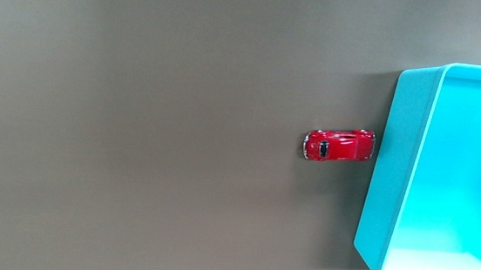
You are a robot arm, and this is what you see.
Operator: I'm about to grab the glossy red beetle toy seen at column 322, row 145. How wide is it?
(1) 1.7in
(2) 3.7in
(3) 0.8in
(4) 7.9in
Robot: (1)
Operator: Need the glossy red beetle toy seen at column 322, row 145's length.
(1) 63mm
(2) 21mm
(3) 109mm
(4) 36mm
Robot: (3)
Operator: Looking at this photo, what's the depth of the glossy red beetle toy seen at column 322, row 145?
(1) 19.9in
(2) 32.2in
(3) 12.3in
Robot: (1)
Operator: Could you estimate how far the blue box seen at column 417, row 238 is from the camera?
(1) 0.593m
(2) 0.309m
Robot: (1)
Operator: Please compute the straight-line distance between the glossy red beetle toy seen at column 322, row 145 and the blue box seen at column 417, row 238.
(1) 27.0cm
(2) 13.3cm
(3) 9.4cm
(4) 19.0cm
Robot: (1)
